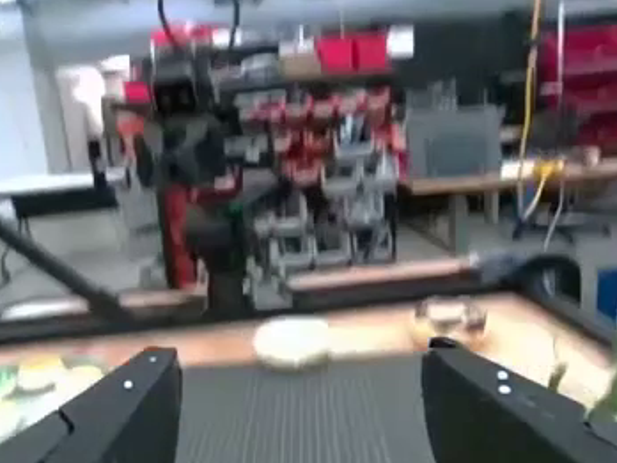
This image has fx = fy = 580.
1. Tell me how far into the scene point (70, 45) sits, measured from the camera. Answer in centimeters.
445.8 cm.
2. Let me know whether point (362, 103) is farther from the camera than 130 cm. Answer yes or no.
Yes.
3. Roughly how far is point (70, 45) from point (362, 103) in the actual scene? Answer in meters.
3.187 m.
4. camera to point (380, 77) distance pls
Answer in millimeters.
2307 mm.
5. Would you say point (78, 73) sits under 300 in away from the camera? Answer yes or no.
Yes.
